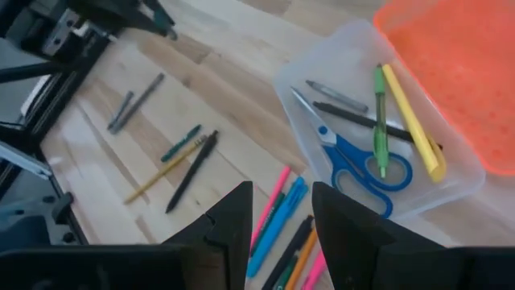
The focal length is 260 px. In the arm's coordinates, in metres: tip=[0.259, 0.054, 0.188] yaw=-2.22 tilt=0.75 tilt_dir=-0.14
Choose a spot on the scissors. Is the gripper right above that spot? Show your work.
Scissors: pixel (353, 161)
Spot straight below the gripper: (345, 209)
Offset right in the picture ≈ 0.014 m
Offset up in the picture ≈ 0.051 m
Picture right, in the arm's axes = (cos(yaw), sin(yaw)) = (cos(-2.22), sin(-2.22)) = (-0.605, -0.797)
Picture up, in the arm's axes = (-sin(yaw), cos(yaw)) = (0.797, -0.605)
Move = offset right × picture right + offset up × picture up = 0.014 × (-0.605, -0.797) + 0.051 × (0.797, -0.605) = (0.032, -0.042) m
Goal = tip + move = (0.259, 0.054) + (0.032, -0.042) = (0.291, 0.012) m
Length of the move = √(0.032² + (-0.042)²) = 0.053 m
Lined up (within 0.02 m)? 0.053 ≥ 0.02, so no
